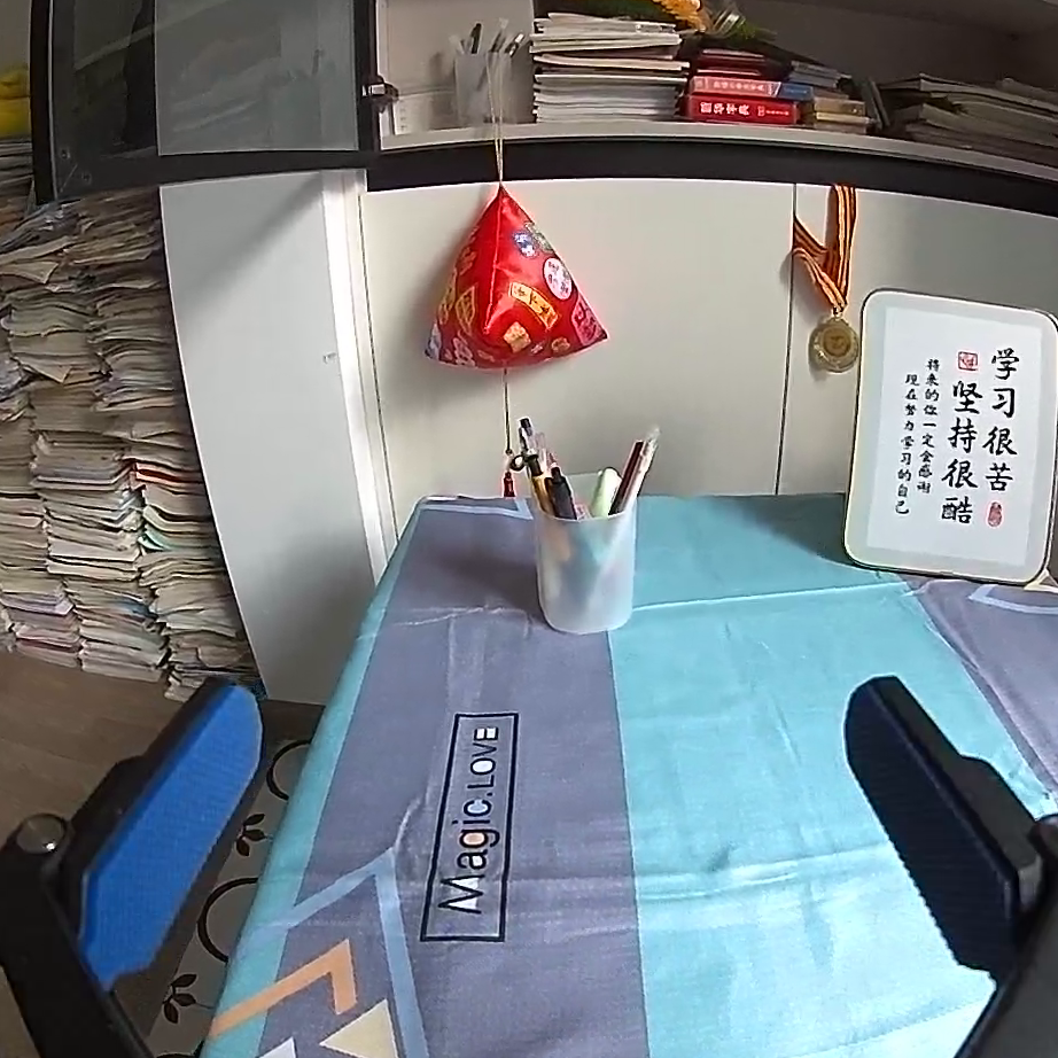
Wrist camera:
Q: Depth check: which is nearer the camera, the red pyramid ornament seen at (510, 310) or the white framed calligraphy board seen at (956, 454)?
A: the white framed calligraphy board
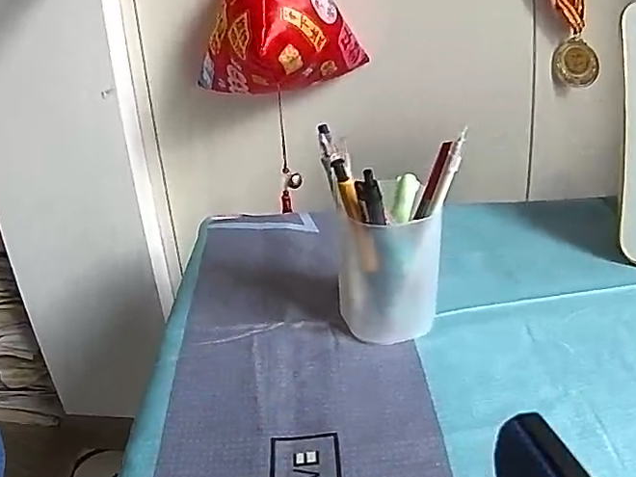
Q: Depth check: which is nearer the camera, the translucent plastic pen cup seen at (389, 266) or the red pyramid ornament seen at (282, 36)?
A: the translucent plastic pen cup
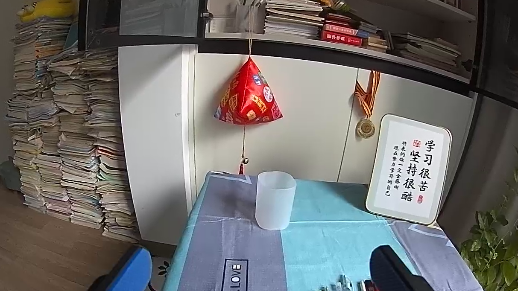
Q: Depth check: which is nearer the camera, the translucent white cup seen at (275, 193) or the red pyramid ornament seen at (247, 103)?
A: the translucent white cup
